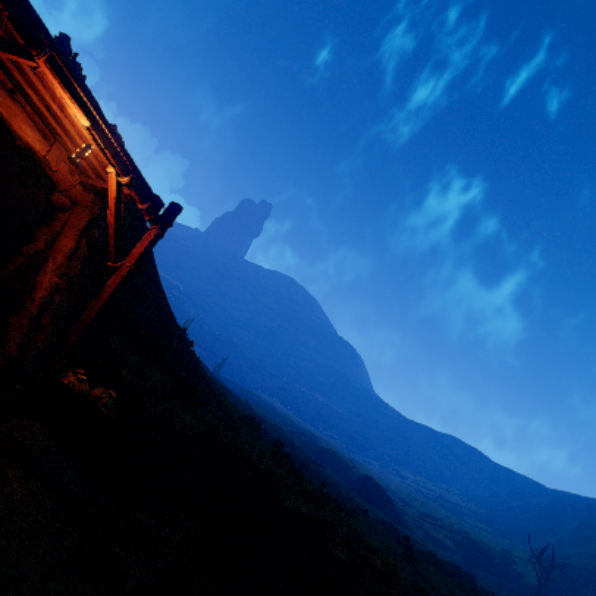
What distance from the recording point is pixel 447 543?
57.7 m

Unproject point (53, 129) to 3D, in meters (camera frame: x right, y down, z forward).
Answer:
(-4.69, -3.20, 8.52)

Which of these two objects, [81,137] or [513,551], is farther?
[513,551]

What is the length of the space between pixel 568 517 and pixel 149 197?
300 feet

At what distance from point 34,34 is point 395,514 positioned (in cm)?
5262

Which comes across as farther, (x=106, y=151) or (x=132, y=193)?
(x=132, y=193)

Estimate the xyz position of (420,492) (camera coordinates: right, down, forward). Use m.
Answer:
(20.20, 32.86, 82.12)

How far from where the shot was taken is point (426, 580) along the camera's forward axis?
1749cm

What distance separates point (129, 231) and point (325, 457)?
51581 mm

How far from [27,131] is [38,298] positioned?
10.3 feet

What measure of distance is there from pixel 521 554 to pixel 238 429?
216 ft

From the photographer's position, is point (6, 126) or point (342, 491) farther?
point (342, 491)

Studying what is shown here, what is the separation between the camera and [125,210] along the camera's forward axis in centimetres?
1252

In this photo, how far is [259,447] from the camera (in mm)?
13640

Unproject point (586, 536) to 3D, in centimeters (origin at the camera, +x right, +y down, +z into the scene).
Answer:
(4015, 3359, 7062)

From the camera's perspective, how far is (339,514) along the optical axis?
47.1 feet

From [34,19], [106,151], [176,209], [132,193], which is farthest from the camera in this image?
[176,209]

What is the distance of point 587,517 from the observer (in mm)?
76051

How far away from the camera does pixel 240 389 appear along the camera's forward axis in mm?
77975

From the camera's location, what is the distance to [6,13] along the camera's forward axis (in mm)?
5745

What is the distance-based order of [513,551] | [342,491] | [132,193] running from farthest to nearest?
[513,551]
[342,491]
[132,193]

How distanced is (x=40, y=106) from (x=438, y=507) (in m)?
80.8

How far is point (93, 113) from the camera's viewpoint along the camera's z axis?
6994mm
